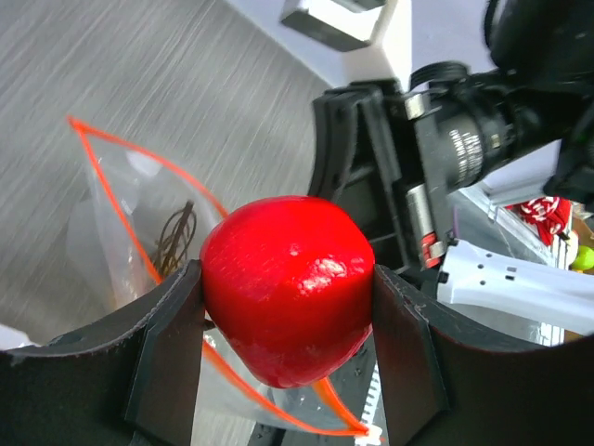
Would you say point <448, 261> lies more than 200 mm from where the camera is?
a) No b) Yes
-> b)
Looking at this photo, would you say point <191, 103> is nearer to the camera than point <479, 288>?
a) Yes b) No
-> b)
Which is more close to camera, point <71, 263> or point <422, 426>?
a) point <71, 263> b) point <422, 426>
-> b)
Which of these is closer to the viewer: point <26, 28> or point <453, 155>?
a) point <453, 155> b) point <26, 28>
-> a)
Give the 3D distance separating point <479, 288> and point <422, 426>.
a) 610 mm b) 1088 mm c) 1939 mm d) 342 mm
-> d)
